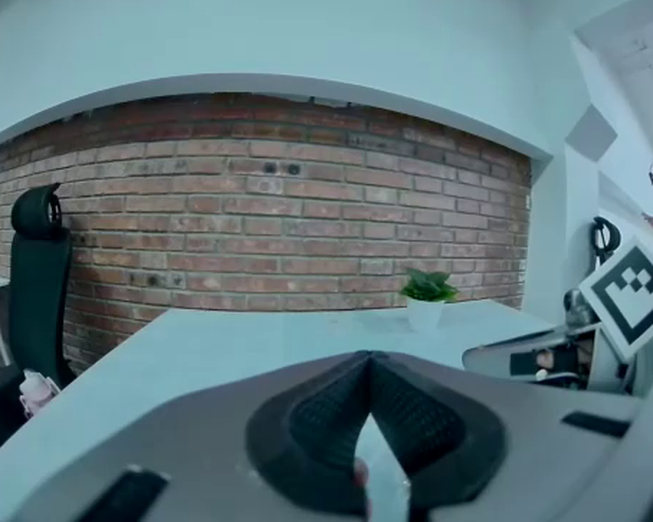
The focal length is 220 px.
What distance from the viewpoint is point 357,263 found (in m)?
0.692

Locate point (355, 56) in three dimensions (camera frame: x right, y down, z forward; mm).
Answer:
(55, -575, 464)

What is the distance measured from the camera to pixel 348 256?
68.7cm

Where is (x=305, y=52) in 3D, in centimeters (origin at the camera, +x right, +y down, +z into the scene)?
(-8.6, -56.3, 45.4)

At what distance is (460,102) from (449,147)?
0.181 meters

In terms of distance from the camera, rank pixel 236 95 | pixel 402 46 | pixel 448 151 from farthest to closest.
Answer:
pixel 448 151 > pixel 236 95 > pixel 402 46

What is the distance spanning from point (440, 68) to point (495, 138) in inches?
13.70

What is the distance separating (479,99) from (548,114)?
48.2cm

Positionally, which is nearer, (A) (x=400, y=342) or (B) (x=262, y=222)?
(A) (x=400, y=342)

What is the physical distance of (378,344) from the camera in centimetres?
49.8

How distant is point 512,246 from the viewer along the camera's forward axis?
29.30 inches

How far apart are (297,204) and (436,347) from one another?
54.9 cm

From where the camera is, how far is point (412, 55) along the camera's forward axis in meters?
0.469

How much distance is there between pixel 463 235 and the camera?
0.713 m

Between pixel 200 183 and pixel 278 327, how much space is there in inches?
18.99

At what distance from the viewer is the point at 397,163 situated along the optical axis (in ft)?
2.155

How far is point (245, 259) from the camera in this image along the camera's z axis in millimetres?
661

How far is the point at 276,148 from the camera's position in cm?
62.1

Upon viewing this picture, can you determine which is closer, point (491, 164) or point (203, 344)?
point (203, 344)

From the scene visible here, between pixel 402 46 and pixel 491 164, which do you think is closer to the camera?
pixel 402 46

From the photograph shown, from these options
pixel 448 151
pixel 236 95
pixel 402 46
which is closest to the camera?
pixel 402 46

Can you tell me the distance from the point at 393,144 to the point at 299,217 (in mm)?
398

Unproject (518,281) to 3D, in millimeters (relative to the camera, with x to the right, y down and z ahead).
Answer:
(888, 112, 772)
